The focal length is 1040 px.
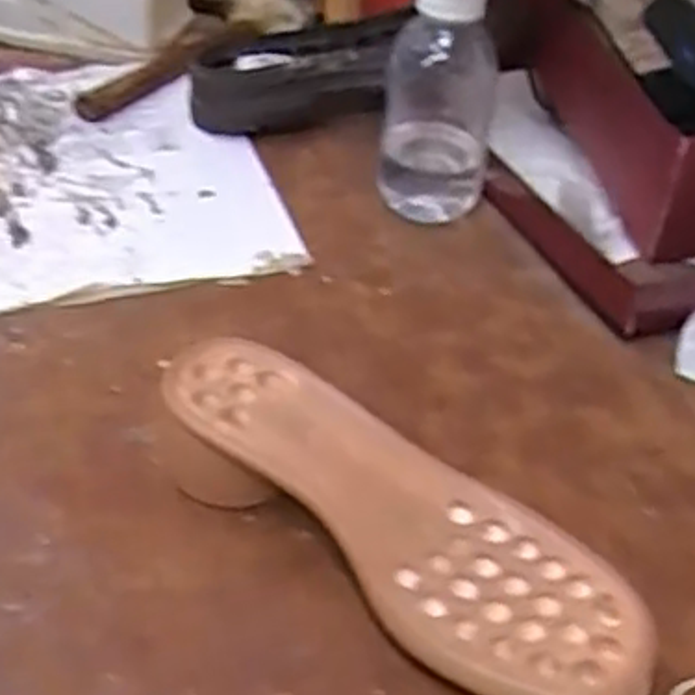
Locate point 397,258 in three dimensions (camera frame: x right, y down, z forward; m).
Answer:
(0.032, -0.057, 0.664)

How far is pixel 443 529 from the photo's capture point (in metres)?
0.477

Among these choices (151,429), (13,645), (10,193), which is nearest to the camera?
(13,645)

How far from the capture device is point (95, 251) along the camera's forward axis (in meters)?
0.647

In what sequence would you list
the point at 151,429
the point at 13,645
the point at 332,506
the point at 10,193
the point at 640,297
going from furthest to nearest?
the point at 10,193, the point at 640,297, the point at 151,429, the point at 332,506, the point at 13,645

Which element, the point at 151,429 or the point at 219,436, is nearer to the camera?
the point at 219,436

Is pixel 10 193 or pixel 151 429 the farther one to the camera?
pixel 10 193

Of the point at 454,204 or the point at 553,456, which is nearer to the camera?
the point at 553,456

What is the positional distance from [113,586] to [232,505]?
0.067 metres

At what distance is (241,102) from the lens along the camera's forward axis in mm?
754

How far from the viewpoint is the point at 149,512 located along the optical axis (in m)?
0.490

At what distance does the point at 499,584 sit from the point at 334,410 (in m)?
0.112

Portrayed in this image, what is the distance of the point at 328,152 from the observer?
2.495ft

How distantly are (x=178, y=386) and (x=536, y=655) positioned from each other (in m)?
0.195

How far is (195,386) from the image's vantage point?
487mm

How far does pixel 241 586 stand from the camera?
0.463 metres

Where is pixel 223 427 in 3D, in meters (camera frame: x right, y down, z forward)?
(-0.056, 0.036, 0.478)

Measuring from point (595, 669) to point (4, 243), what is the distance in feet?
1.391

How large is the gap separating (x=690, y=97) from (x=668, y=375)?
16.5cm

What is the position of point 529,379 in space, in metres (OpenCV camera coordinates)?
(0.102, 0.018, 0.587)

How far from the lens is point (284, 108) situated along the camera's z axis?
76.2cm

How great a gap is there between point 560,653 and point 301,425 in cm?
15.2

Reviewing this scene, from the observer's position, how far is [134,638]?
1.434ft
